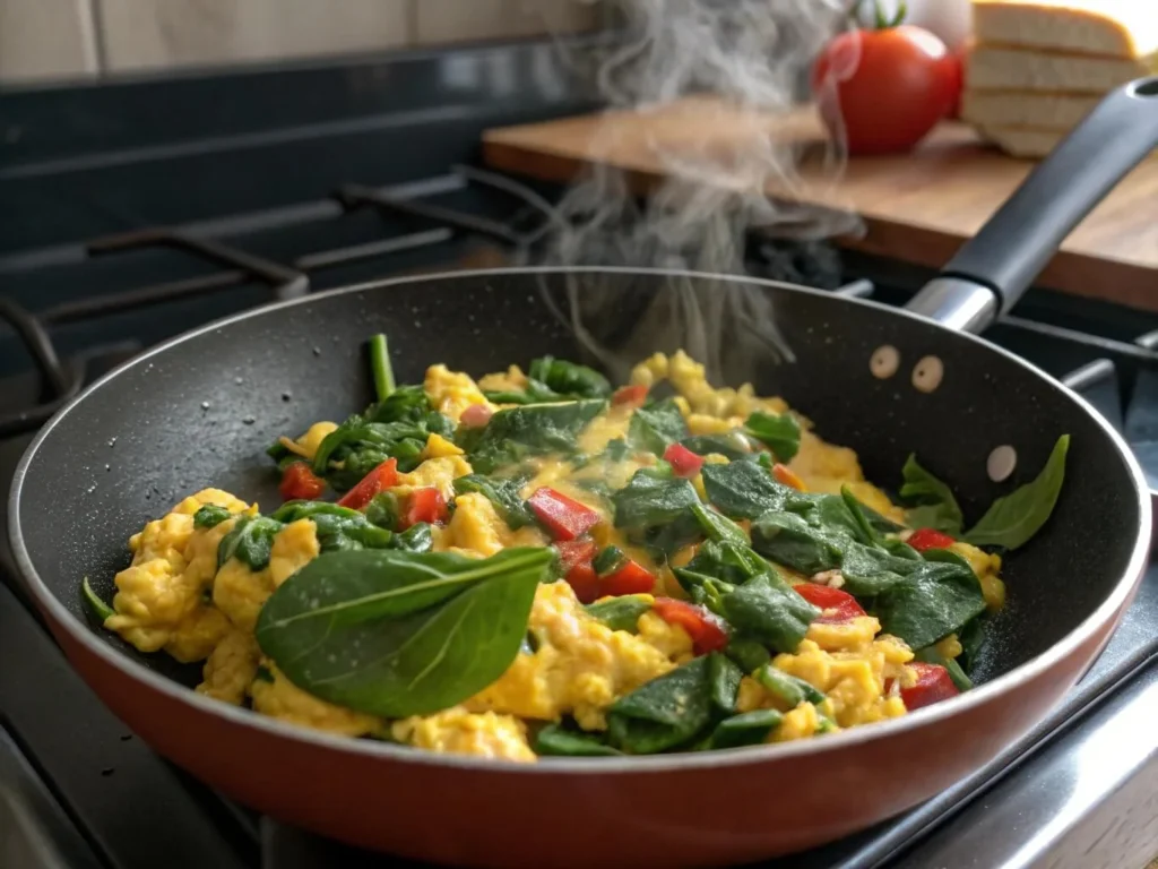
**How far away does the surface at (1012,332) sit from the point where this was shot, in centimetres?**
62.2 centimetres

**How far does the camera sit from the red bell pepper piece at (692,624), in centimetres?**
41.7 centimetres

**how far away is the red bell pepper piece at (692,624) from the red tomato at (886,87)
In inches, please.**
15.6 inches

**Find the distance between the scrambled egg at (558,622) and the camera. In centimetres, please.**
40.7 centimetres

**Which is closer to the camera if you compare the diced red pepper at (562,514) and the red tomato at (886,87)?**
the diced red pepper

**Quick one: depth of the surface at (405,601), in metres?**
0.379 metres

